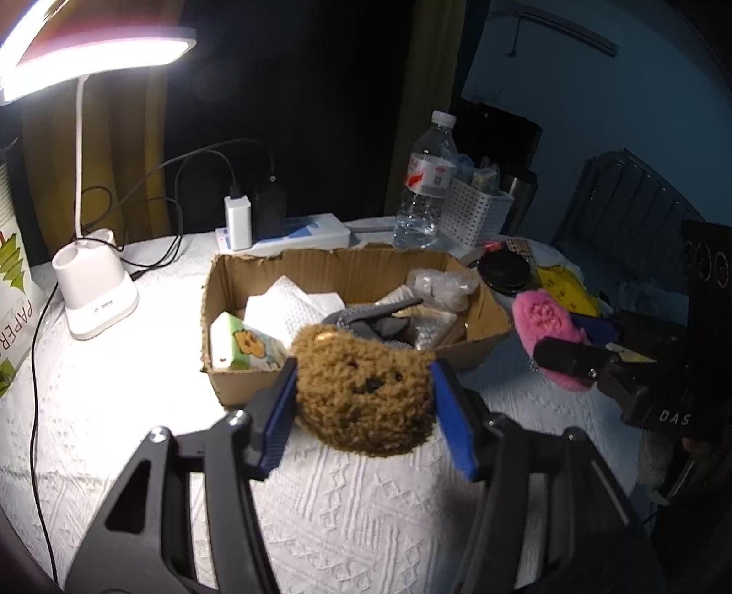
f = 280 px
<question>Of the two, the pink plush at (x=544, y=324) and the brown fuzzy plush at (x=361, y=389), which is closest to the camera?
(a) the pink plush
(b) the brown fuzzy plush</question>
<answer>(b)</answer>
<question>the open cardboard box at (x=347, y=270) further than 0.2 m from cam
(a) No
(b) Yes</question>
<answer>(b)</answer>
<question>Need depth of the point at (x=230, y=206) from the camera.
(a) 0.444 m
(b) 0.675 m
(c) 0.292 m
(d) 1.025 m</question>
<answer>(c)</answer>
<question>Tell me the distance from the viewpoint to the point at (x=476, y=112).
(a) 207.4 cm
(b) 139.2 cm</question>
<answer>(b)</answer>
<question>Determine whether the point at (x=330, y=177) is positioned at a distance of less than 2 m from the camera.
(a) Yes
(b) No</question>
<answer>(a)</answer>
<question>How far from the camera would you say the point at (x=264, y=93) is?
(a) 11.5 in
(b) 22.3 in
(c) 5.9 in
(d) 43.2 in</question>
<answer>(b)</answer>
